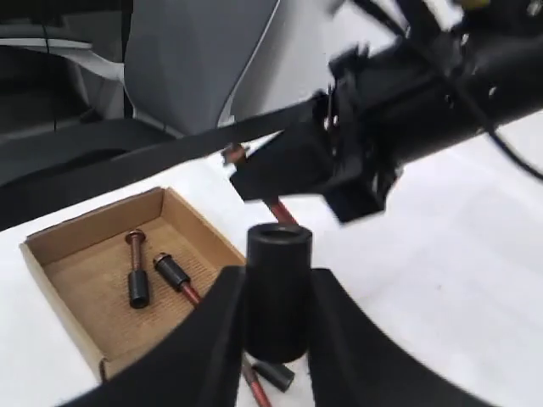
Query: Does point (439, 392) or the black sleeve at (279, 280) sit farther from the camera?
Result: the black sleeve at (279, 280)
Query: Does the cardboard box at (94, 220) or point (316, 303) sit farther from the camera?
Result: the cardboard box at (94, 220)
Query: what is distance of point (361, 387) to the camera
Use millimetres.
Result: approx. 64 mm
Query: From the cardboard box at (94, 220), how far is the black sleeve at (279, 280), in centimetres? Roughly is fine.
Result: approx. 37 cm
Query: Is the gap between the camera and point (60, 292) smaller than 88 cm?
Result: yes
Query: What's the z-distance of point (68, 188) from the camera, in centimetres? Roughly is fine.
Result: approx. 51 cm
